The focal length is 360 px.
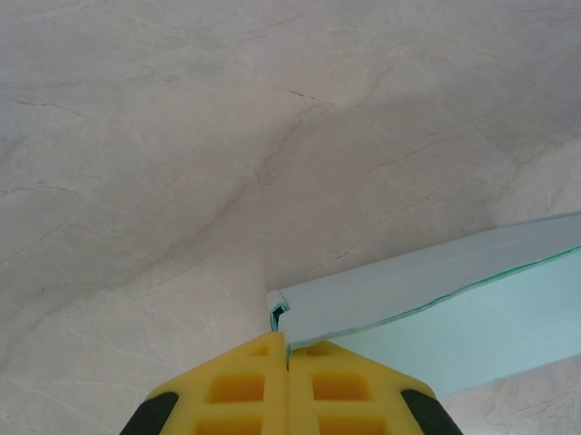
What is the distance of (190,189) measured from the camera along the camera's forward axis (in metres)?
0.233

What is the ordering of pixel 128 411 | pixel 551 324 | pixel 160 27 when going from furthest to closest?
1. pixel 160 27
2. pixel 128 411
3. pixel 551 324

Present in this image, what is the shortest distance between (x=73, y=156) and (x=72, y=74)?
6.2 centimetres

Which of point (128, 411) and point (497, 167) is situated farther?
point (497, 167)

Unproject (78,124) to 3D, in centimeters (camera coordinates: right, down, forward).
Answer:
(-14.1, -6.4, 24.2)

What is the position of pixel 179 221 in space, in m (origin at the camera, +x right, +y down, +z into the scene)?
(-0.068, 0.002, 0.229)

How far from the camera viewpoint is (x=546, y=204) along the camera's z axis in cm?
23.2

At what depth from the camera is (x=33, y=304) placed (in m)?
0.218

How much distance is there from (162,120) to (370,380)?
22.4 centimetres

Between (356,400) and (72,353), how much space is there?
20.5cm

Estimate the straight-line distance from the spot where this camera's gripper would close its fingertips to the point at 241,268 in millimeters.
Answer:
133

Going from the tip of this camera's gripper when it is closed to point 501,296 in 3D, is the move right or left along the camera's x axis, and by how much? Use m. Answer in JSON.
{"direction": "right", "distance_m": 0.060}

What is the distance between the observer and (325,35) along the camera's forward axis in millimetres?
256

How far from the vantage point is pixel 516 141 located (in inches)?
9.46

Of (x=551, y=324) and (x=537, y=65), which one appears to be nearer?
(x=551, y=324)

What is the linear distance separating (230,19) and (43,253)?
20.5 centimetres

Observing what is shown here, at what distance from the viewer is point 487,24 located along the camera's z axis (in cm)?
25.9

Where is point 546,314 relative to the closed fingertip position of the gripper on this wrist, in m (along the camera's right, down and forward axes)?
(0.074, -0.007, 0.009)

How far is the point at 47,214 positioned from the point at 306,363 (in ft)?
0.738

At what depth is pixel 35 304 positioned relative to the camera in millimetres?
218

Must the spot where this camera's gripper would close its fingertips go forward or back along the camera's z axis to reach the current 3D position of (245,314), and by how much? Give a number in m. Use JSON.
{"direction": "forward", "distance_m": 0.124}

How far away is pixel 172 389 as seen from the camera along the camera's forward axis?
0.064 meters

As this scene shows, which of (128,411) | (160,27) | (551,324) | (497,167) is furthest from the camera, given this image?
(160,27)

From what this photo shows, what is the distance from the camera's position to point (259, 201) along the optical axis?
231mm

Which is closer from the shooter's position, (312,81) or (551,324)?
(551,324)

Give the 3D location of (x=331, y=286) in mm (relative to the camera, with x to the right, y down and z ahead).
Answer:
(27, 40, 209)

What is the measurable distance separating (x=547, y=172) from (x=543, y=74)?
0.241 feet
